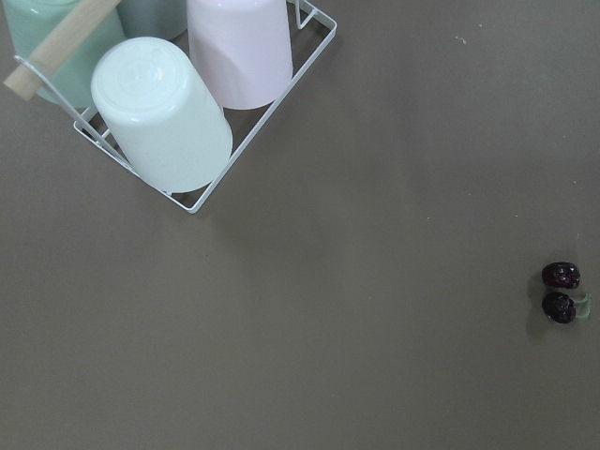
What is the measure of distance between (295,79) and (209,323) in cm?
23.8

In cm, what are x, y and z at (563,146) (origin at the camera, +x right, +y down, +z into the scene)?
(25.5, -7.8, 42.2)

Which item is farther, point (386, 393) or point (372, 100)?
point (372, 100)

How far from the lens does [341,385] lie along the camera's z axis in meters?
0.372

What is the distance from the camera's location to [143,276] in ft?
1.239

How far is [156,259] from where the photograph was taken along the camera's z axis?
381mm

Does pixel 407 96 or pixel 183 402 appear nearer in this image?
pixel 183 402

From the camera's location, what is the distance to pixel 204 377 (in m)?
0.367

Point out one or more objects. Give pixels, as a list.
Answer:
- wire cup rack [248,140]

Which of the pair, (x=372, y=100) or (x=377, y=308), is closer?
(x=377, y=308)

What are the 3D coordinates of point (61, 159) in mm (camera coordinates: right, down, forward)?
(-214, -61, 391)

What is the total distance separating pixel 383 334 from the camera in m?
0.381

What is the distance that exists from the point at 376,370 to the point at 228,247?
0.167 metres

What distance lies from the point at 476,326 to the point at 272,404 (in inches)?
7.53

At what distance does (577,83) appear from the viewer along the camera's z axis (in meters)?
0.434

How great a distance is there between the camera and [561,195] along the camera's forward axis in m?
0.413

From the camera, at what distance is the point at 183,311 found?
0.374m

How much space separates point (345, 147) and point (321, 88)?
0.063 m
